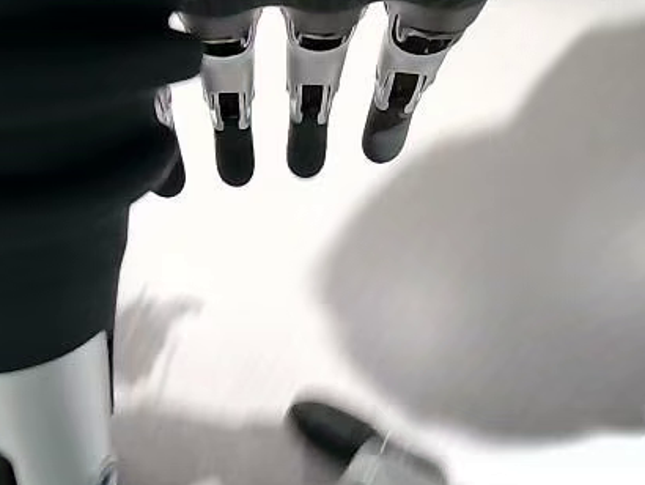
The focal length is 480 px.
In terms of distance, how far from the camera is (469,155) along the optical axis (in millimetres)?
688

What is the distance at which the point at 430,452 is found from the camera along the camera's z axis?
598 mm

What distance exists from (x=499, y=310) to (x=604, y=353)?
0.418ft

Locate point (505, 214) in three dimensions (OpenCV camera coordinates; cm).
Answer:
(23.8, -3.2, 66.3)

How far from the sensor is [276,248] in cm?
69.0

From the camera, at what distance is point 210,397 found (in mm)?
648

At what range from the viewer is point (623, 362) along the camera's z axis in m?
0.603

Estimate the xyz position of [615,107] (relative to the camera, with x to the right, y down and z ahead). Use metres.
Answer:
(0.376, -0.170, 0.679)

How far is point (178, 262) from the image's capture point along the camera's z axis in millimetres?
702

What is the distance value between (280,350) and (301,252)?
0.459ft

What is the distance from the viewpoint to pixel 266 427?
2.068 feet

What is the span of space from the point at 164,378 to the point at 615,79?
0.731 metres

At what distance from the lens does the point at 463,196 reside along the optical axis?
0.675 meters

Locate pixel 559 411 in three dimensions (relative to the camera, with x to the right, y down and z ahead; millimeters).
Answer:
(285, 207, 597)

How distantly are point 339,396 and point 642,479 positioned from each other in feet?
1.173

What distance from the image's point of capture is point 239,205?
2.334 feet

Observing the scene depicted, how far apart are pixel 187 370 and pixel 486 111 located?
55.0 cm

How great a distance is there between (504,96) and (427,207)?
0.183m
